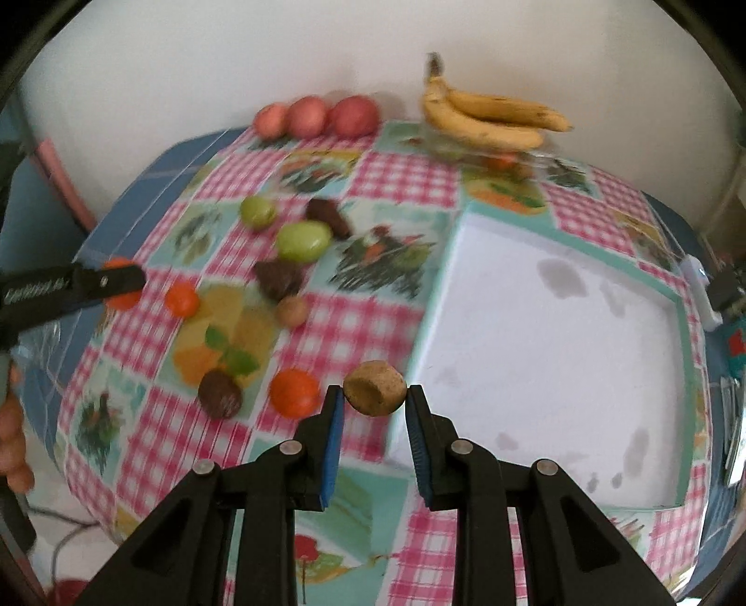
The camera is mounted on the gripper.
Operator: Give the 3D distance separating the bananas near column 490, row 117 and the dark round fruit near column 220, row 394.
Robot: 42.9 centimetres
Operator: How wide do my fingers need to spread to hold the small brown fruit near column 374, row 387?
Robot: 2.4 centimetres
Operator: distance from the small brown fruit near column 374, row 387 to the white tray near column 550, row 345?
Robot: 17.2 centimetres
